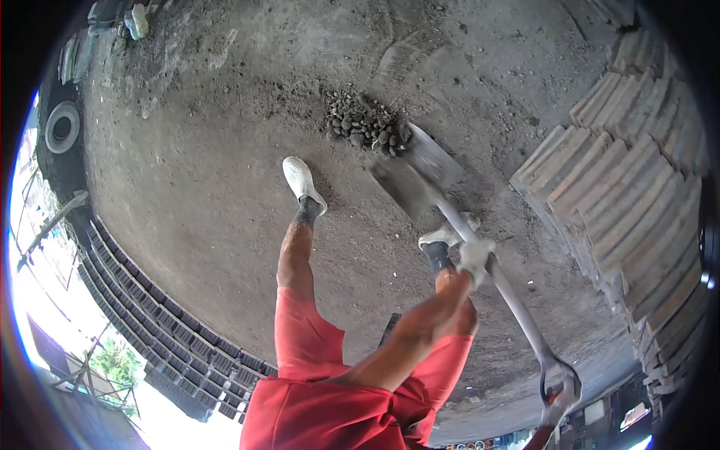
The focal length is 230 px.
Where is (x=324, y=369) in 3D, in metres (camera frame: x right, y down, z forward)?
(-0.086, 0.301, 0.421)

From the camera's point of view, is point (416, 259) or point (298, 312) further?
point (416, 259)

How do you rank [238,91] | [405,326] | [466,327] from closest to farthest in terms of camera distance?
[405,326]
[466,327]
[238,91]

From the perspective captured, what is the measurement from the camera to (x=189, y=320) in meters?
1.88

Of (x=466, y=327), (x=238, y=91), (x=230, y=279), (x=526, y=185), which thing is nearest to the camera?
(x=466, y=327)

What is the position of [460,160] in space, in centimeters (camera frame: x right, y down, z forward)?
(32.4, -23.1, 71.1)

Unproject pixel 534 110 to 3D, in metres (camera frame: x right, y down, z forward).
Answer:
(0.558, -0.389, 0.526)

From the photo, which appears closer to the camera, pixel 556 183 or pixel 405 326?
pixel 405 326

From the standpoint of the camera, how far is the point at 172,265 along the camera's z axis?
1.49 metres

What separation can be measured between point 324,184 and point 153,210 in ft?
4.74

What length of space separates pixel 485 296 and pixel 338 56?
47.48 inches

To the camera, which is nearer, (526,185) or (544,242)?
(526,185)

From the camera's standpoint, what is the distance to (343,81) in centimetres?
65.2

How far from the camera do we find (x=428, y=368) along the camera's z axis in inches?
16.93

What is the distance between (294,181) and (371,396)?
0.76m

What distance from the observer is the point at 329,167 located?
81.9cm

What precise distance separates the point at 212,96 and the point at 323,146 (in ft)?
2.01

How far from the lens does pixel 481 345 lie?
1.25 m

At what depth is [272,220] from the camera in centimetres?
102.1

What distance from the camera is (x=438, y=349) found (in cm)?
44.2

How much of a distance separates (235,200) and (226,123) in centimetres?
38.2

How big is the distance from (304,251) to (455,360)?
45.3 cm

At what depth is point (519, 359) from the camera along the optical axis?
133.8 centimetres
